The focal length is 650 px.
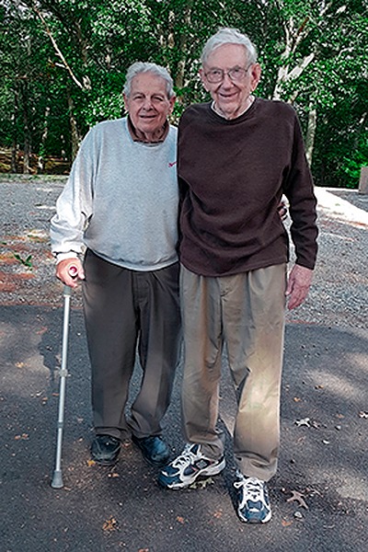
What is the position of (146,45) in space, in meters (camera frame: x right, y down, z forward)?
(-1.07, -6.65, 18.70)

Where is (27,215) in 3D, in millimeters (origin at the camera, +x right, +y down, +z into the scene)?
(-2507, -963, 10359)

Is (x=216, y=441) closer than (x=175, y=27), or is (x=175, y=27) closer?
(x=216, y=441)

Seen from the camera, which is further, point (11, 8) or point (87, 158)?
point (11, 8)

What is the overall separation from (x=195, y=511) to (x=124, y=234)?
1.25 m

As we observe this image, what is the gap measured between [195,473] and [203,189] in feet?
4.35

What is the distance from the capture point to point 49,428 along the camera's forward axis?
3.48m

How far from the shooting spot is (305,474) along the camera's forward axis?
3.18m

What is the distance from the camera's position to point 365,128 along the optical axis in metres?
24.9

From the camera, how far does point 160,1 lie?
56.3ft

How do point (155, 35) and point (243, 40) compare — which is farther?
point (155, 35)

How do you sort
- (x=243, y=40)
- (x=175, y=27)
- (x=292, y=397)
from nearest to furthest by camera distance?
(x=243, y=40) → (x=292, y=397) → (x=175, y=27)

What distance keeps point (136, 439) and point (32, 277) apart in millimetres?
3696

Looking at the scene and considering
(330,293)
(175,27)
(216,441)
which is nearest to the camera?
(216,441)

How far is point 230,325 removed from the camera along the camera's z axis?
2709mm

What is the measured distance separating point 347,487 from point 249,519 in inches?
23.7

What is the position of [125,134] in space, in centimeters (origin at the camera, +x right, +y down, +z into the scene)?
(-25, -61, 280)

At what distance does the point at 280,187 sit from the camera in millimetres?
2576

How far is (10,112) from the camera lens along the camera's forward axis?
28984 millimetres

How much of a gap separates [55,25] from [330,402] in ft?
57.1

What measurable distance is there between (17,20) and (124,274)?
2078cm

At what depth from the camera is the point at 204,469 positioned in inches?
119

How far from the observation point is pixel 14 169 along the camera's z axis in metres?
27.8
